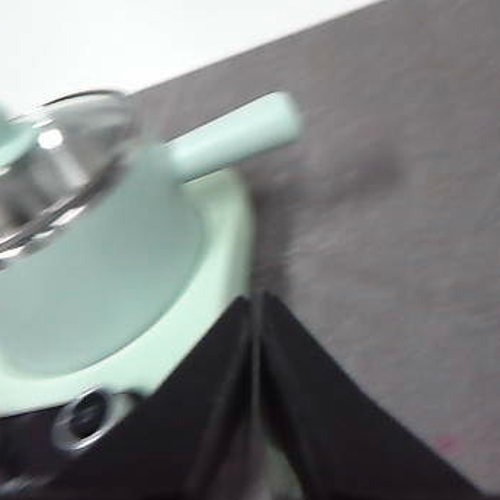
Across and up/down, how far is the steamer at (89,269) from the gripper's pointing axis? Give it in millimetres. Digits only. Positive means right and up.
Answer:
-84, -102
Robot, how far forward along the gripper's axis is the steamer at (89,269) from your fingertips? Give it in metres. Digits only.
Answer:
0.188
